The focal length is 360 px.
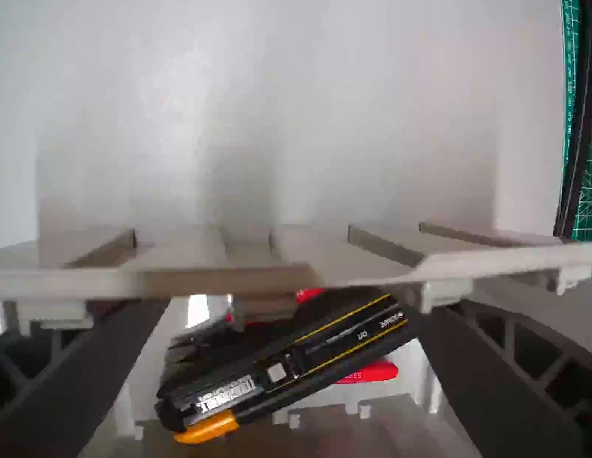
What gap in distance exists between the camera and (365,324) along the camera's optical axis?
7.27 inches

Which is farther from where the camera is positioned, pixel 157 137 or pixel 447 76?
pixel 447 76

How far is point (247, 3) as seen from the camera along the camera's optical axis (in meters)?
0.172

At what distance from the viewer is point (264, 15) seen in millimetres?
175

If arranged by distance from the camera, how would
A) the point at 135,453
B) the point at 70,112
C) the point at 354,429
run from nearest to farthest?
the point at 70,112, the point at 135,453, the point at 354,429

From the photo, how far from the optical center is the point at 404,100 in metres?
0.199

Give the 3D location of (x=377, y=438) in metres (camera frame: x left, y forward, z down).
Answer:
(-0.047, 0.204, 0.121)

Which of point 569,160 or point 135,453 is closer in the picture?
point 135,453

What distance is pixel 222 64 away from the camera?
17.5 centimetres

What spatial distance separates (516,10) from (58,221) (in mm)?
301

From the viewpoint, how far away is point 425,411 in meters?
0.227

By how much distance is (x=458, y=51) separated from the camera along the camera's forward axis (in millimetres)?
200

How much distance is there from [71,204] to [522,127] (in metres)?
0.270

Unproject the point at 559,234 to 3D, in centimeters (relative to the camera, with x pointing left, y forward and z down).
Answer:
(-18.3, 23.6, 0.6)

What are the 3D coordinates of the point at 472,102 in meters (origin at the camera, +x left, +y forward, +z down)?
(-0.108, 0.208, -0.075)

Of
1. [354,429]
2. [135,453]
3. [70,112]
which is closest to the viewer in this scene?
[70,112]

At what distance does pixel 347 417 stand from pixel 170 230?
15.5 cm

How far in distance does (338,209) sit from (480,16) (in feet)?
0.492

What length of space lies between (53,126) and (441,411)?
11.04 inches

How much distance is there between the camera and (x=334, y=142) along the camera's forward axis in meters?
0.194

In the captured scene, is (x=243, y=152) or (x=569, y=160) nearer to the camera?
(x=243, y=152)

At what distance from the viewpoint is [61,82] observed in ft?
0.524

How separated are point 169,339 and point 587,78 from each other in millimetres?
321
